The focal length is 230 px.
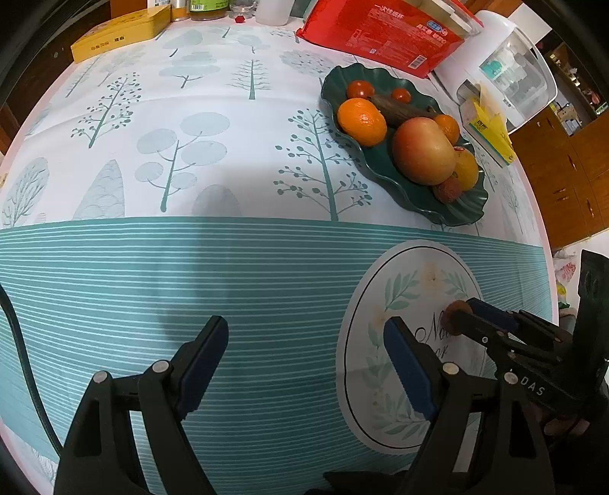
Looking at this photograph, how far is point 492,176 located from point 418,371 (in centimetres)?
42.7

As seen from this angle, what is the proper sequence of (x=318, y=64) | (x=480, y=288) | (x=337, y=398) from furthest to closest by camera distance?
1. (x=318, y=64)
2. (x=480, y=288)
3. (x=337, y=398)

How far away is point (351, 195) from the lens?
187 mm

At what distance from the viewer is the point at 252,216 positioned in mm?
158

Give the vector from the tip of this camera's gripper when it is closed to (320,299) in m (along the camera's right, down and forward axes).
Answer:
(0.012, -0.007, 0.027)

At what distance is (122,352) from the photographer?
109 mm

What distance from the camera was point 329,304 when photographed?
0.158 m

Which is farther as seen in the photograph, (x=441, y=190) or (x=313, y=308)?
(x=441, y=190)

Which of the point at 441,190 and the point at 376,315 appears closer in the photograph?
the point at 376,315

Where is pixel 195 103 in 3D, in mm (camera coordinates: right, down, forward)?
(-103, -147, 169)

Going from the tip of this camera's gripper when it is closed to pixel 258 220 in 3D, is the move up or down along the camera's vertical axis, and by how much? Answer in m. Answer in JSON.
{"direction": "up", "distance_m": 0.061}

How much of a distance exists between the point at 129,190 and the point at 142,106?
104 millimetres

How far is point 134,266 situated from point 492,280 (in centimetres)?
36.8

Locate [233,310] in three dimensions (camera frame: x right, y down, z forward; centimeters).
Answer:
(-4.4, 3.3, 13.9)

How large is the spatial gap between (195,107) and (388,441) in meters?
0.341

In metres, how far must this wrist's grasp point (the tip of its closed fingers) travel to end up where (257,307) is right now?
0.032

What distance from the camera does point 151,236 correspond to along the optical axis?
13.4 cm

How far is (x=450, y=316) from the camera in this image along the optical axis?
0.166 meters

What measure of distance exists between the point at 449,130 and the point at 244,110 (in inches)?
8.17

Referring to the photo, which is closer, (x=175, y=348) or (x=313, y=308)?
(x=175, y=348)

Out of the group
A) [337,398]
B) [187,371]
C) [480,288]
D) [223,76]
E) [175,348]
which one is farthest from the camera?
[480,288]

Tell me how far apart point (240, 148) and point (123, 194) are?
0.329 ft

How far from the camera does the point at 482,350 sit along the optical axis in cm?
19.4

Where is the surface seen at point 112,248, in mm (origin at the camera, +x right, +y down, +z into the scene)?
(-132, -7, 123)

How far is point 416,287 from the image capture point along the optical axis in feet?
0.602

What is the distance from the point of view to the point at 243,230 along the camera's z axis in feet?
0.505

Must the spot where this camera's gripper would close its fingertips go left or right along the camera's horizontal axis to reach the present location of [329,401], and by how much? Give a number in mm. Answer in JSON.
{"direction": "right", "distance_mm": 18}
